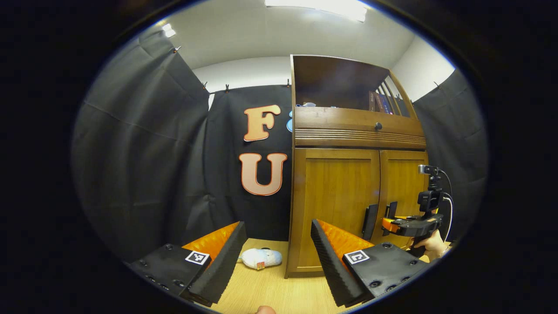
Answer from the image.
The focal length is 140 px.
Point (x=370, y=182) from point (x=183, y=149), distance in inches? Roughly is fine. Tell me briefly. Just about 38 inches.
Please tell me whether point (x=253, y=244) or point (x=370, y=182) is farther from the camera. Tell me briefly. Farther: point (x=253, y=244)
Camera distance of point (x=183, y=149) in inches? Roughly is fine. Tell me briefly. Estimated at 28 inches.
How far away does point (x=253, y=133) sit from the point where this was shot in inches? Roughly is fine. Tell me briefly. Looks like 38 inches.
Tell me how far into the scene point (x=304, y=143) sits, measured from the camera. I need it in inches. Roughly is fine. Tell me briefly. 16 inches.
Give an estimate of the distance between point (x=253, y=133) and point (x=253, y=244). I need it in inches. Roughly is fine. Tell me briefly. About 34 inches, straight-line.
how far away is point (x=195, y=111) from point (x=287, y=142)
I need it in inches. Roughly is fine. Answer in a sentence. It comes to 29 inches.
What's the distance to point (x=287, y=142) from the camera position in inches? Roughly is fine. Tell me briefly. Depth: 36 inches.
